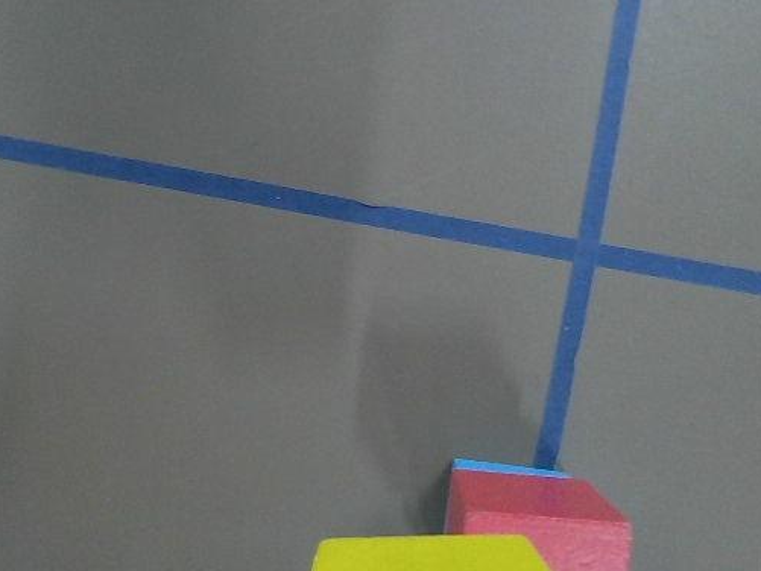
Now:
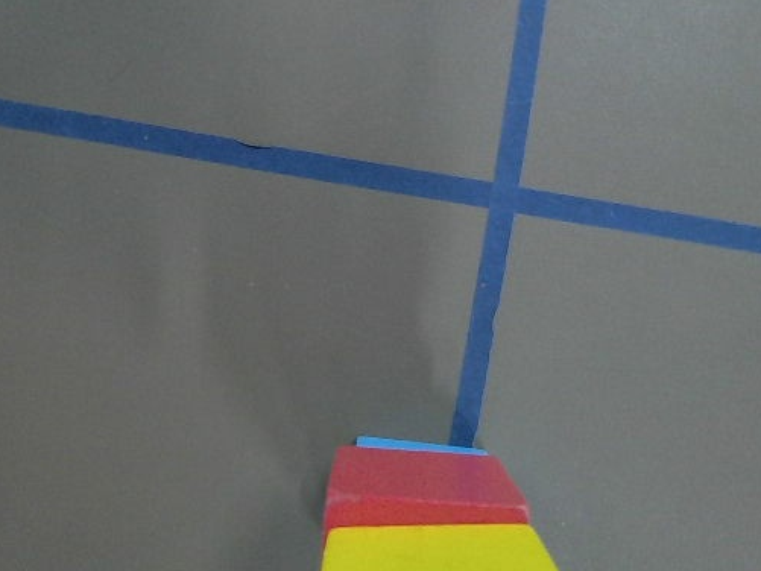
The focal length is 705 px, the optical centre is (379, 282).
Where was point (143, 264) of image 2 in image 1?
[272, 305]
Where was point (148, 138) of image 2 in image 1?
[279, 198]
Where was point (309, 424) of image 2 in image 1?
[412, 446]
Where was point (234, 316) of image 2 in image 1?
[349, 351]
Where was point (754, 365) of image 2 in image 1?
out of view
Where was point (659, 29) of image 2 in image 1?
[723, 109]
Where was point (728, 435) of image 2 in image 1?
out of view
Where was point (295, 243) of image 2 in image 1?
[403, 289]
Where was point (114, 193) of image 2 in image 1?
[249, 244]
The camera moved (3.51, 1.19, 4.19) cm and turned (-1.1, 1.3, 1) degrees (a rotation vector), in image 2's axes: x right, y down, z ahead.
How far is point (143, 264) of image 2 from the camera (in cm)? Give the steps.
Match in image 1: (272, 305)
Lens distortion: small
With the camera's turn undone = (272, 305) rotated by (1.1, -1.3, -1) degrees = (256, 294)
Shift in x = 256 - 143 = 113 px
Pixels from centre = 256 - 379 = -123 px
Depth = (focal length * move right - pixels from centre * move ahead) / shift = (705 * 3.51 - (-123) * 4.19) / 113 = (2474.55 - (-515.37)) / 113 = 2989.92 / 113 = 26.5 cm
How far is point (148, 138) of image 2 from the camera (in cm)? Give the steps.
Match in image 1: (279, 198)
Lens distortion: small
With the camera's turn undone = (279, 198) rotated by (1.1, -1.3, -1) degrees = (261, 186)
Shift in x = 261 - 148 = 113 px
Pixels from centre = 261 - 379 = -118 px
Depth = (focal length * move right - pixels from centre * move ahead) / shift = (705 * 3.51 - (-118) * 4.19) / 113 = (2474.55 - (-494.42)) / 113 = 2968.97 / 113 = 26.3 cm
